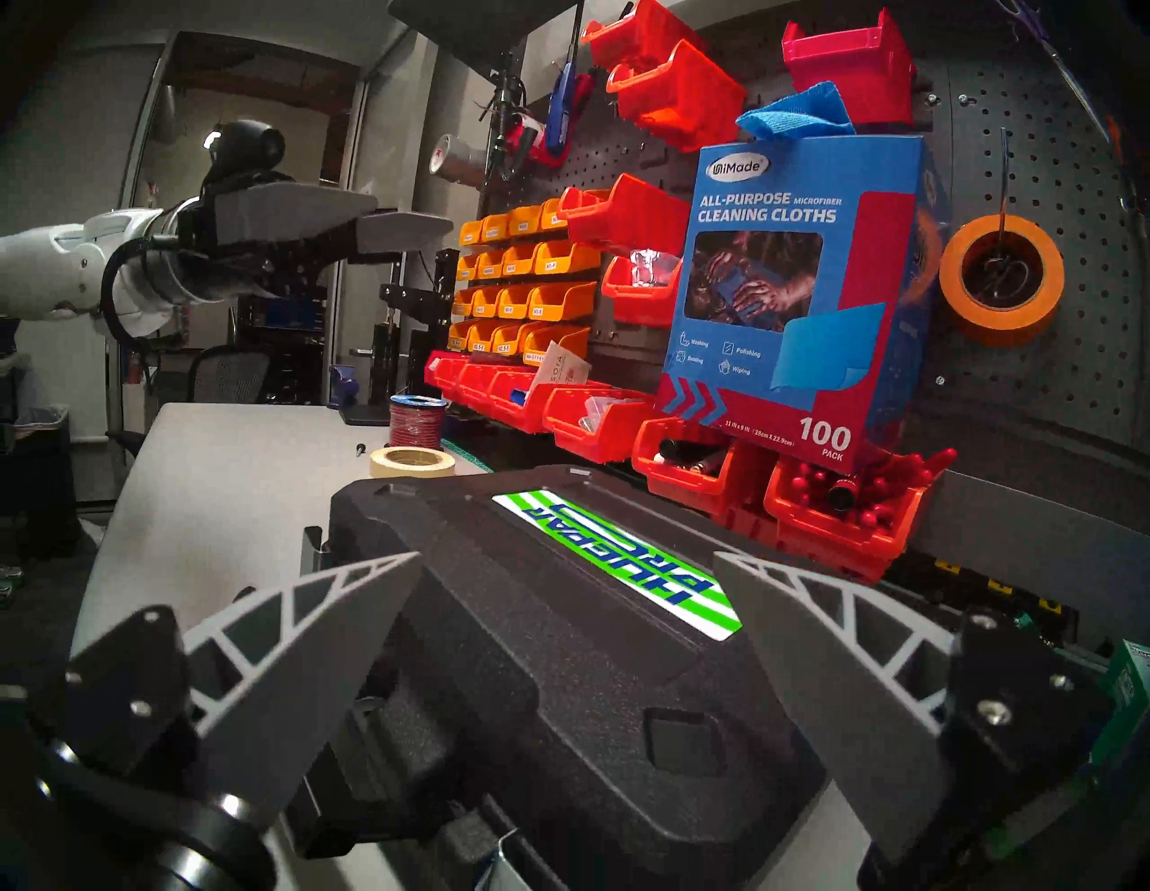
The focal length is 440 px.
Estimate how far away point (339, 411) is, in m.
0.916
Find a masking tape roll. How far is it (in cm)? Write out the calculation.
Position in the image: (397, 459)
Edges: (370, 462), (455, 462)
Apparent size = 455 - 370 = 85 px
True size: about 11.3 cm
Distance from the camera = focal length * true size / apparent size = 440 * 11.3 / 85 = 58.5 cm
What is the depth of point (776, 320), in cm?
31.9
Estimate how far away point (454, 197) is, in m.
1.345
